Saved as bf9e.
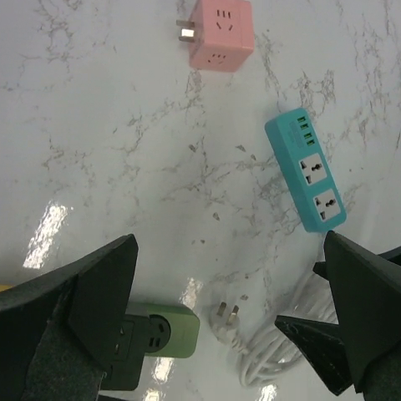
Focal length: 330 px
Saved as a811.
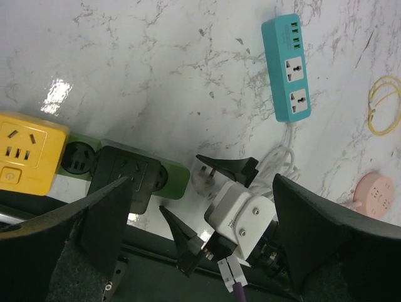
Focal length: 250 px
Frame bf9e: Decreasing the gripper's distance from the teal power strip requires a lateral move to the right.
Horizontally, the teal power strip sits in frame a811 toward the right.
